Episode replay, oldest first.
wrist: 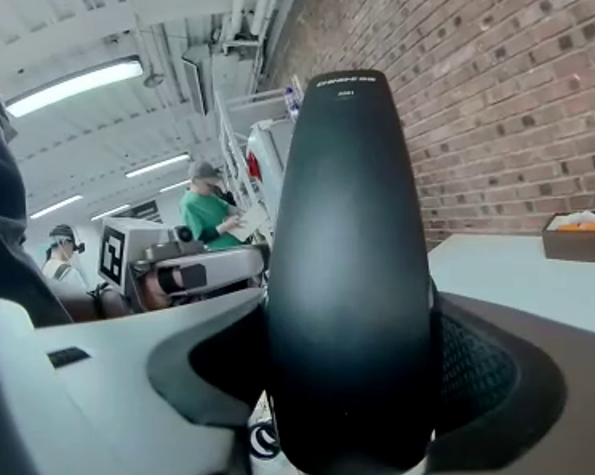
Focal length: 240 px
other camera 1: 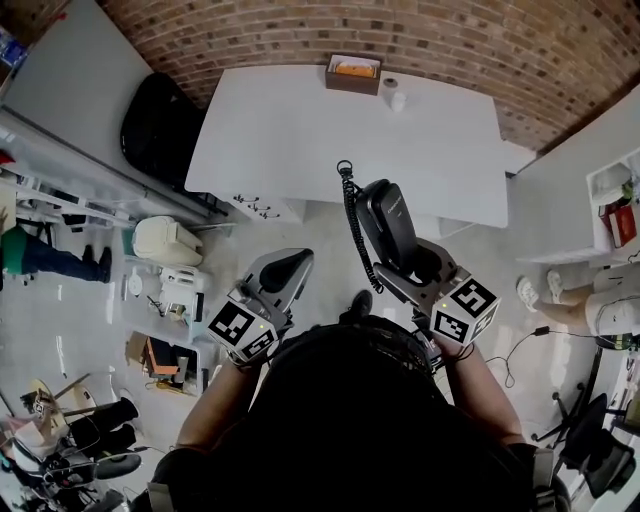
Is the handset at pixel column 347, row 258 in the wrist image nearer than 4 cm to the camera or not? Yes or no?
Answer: No.
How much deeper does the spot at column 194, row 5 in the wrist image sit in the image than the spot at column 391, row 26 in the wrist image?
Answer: Depth difference is 53.0 cm.
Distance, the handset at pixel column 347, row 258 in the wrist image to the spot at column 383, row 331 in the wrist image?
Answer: approx 3.1 cm
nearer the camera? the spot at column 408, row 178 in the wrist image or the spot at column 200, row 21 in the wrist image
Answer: That's the spot at column 408, row 178 in the wrist image.
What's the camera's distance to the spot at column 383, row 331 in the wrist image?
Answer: Somewhere near 8.7 cm.
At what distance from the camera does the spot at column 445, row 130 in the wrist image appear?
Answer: Roughly 77.8 cm from the viewpoint.
